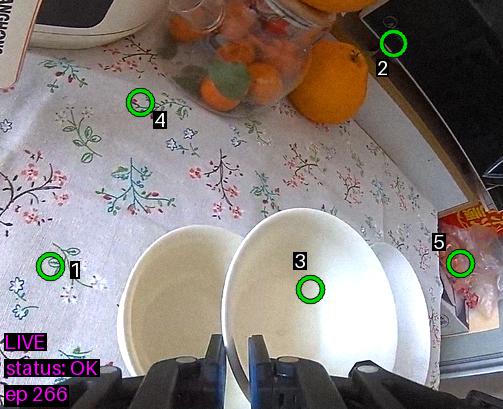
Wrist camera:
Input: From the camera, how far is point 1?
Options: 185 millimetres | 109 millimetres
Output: 185 millimetres
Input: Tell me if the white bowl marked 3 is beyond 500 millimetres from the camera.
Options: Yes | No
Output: No
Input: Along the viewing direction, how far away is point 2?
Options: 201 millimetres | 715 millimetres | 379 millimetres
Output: 379 millimetres
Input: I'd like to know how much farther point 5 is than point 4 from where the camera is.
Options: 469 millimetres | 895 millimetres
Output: 469 millimetres
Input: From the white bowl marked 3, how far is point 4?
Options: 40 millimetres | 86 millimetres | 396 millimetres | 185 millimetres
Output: 185 millimetres
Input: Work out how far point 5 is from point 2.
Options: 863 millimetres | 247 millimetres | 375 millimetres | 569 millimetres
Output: 569 millimetres
